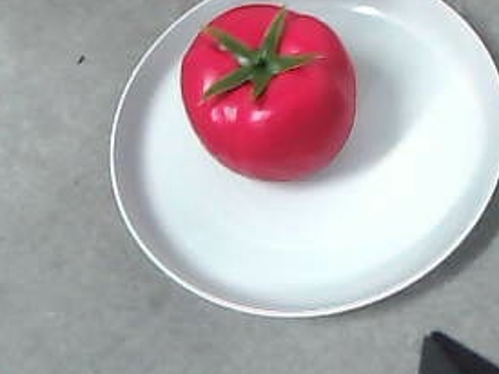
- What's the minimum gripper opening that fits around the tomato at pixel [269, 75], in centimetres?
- 7.6 centimetres
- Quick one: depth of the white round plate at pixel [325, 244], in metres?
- 0.371 metres
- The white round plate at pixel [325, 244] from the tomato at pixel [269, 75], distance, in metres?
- 0.083 metres
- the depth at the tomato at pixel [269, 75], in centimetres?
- 34.5 centimetres
